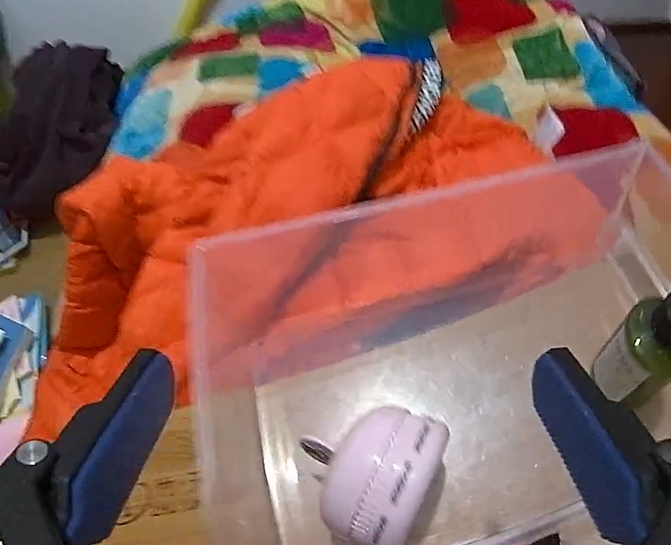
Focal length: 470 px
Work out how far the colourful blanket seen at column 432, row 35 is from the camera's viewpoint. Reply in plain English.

75.6 cm.

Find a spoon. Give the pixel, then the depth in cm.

I can't find the spoon in this picture.

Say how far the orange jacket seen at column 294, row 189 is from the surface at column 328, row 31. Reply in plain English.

They're about 65.5 cm apart.

